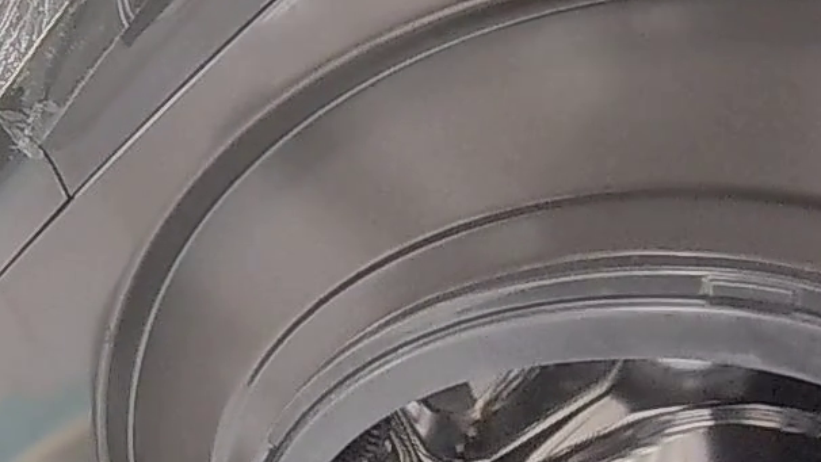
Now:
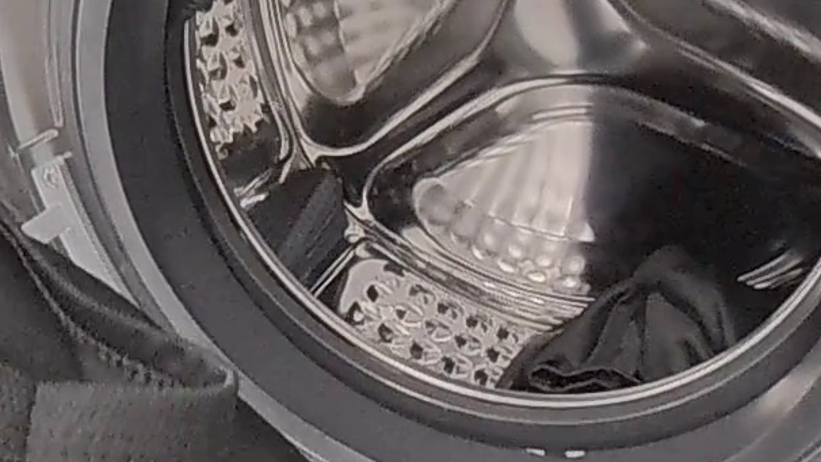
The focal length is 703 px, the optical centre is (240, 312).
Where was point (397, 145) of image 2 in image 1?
[522, 460]
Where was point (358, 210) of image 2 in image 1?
out of view
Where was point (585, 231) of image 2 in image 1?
out of view
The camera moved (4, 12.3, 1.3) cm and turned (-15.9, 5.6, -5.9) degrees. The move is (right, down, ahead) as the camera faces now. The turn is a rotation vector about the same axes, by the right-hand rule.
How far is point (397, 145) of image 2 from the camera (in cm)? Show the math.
In image 1: (522, 460)
Lens distortion: too large to triangulate
Depth by eye ≈ 56.4 cm
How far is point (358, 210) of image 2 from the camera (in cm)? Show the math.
In image 1: out of view, so can't triangulate
Depth by eye ≈ 61.8 cm
